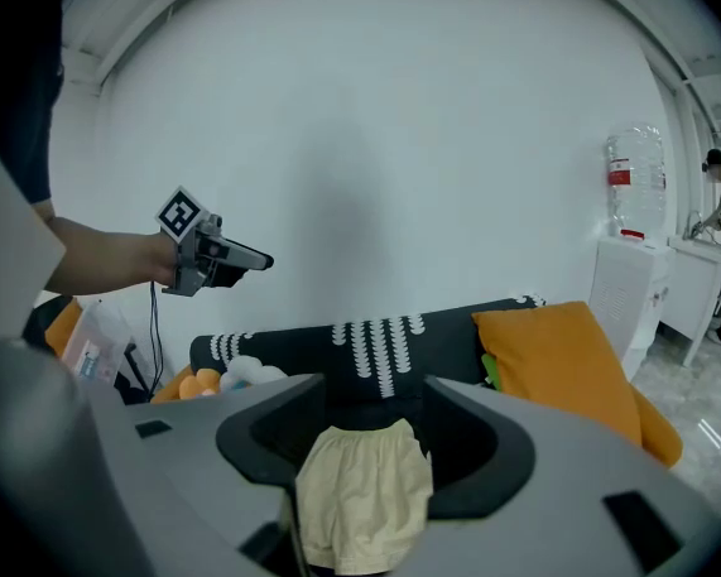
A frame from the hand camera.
Compare the depth of pixel (x=476, y=365) and pixel (x=250, y=331). Which is farther?
pixel (x=250, y=331)
Not the pixel distance, the real one: how far is pixel (x=250, y=331) from pixel (x=333, y=320)?
37.8 centimeters
What's the depth of pixel (x=346, y=187) in this frame?
53.8 centimeters
